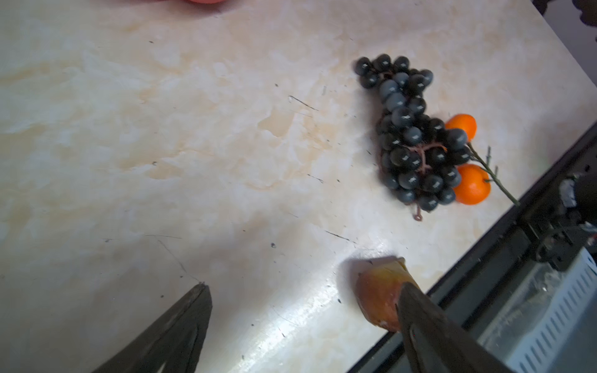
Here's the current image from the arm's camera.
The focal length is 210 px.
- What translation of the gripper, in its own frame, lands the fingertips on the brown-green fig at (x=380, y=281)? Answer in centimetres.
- Go 6.2 centimetres right, 5.4 centimetres down and 5.0 centimetres forward.
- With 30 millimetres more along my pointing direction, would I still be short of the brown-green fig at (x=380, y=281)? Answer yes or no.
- Yes.
